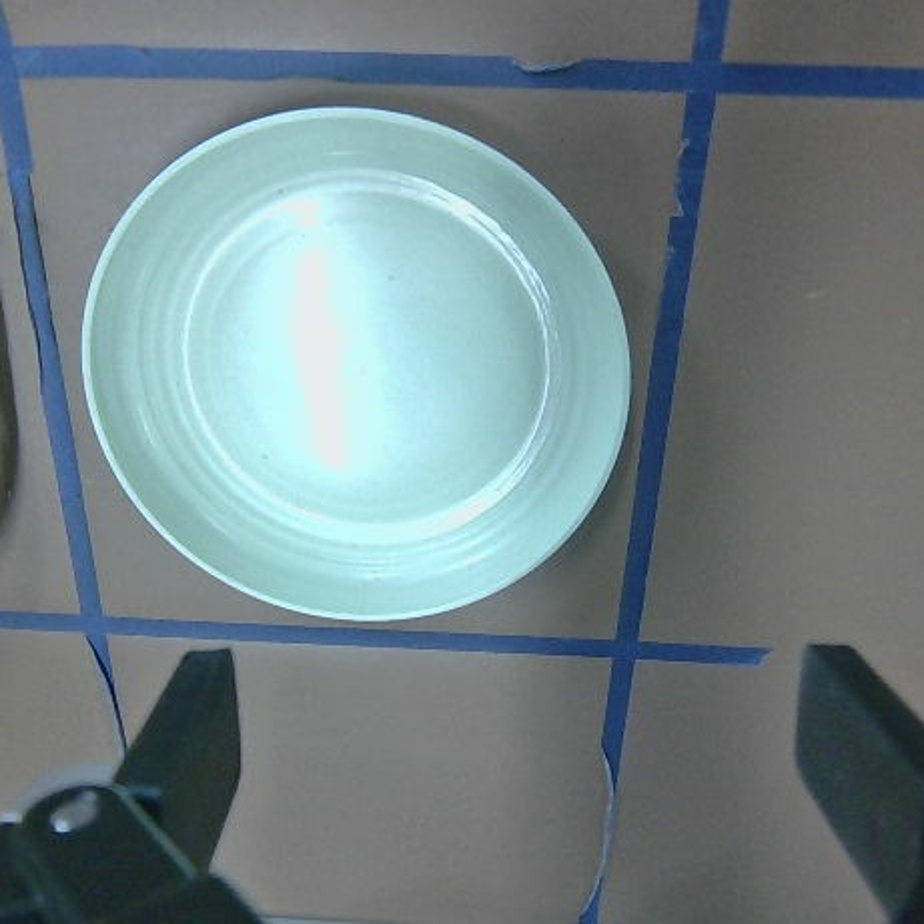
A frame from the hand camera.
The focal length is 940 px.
Q1. What lateral correction lines the TCP up with the plate located at (355,347)? Report lengths in mm.
A1. Left by 51 millimetres

Q2. Teleop question: on the wrist feed, do I drive up or down to aim at the plate located at (355,347)?
A2. Up

Q3. What is the depth gap between the gripper fingertips and the plate located at (355,347), along the approach direction only? Report lengths in mm.
A3. 202 millimetres

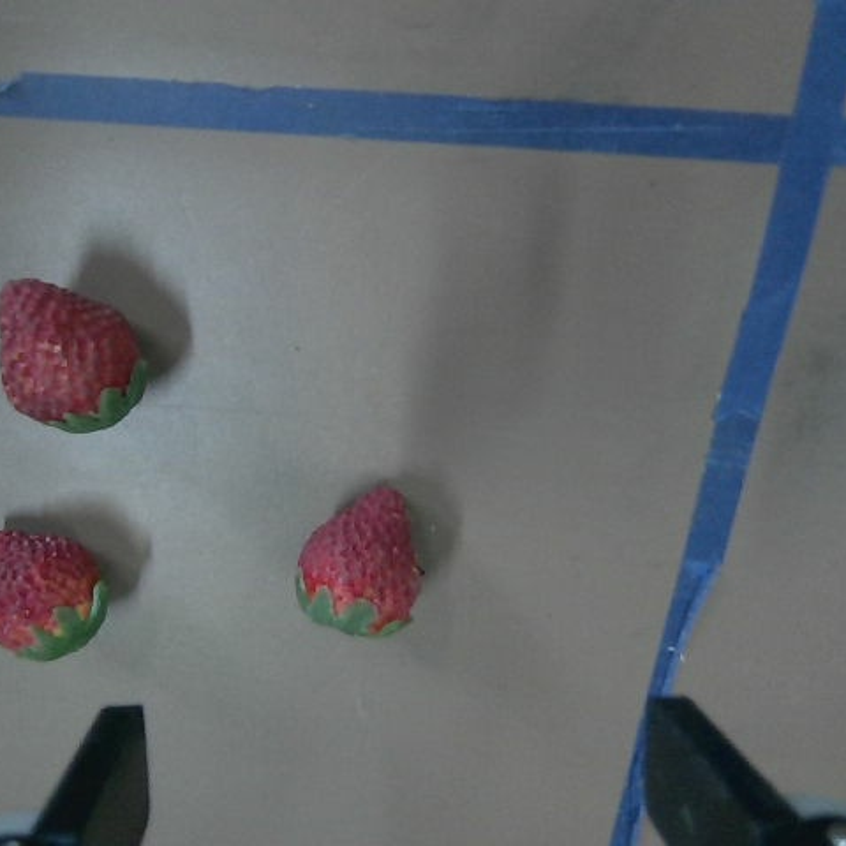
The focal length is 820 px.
Q4. What lateral correction lines the TCP up with the strawberry located at (73,369)? Report lengths in mm.
A4. Left by 68 millimetres

Q5. Teleop question: on the wrist feed, do I drive up or down to aim at the strawberry located at (73,369)?
A5. Up

Q6. What is the depth gap between the gripper fingertips and the strawberry located at (73,369), along the approach direction only? Report lengths in mm.
A6. 25 millimetres

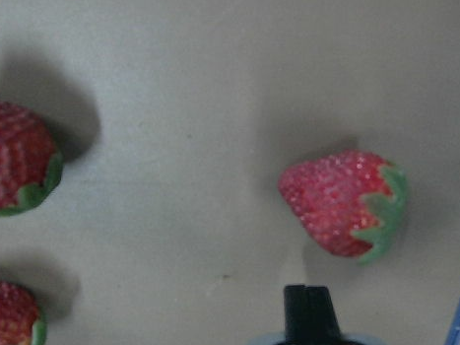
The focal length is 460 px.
Q7. What lateral correction lines the TCP up with the strawberry located at (345,195)? Report lengths in mm.
A7. Right by 9 millimetres

Q8. Teleop question: on the wrist feed, do I drive up or down to aim at the strawberry located at (345,195)?
A8. Up

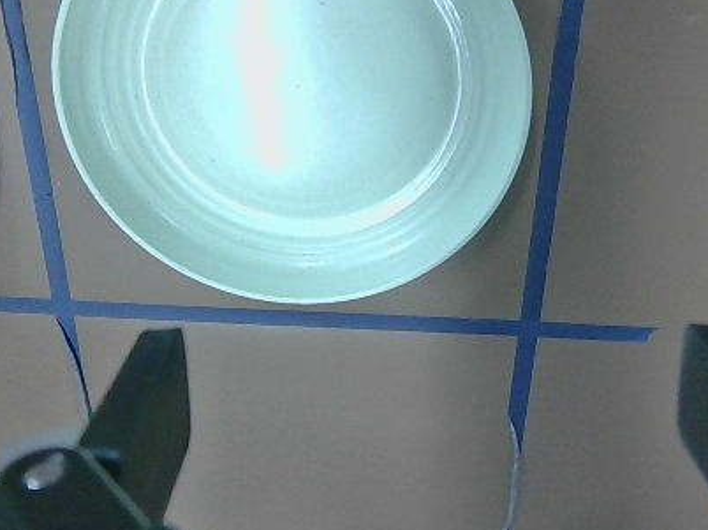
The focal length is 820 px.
Q9. What lateral correction lines the TCP up with the plate located at (295,69)? Report lengths in mm.
A9. Left by 50 millimetres

Q10. Teleop question: on the wrist feed, do I drive up or down to aim at the plate located at (295,69)?
A10. Up

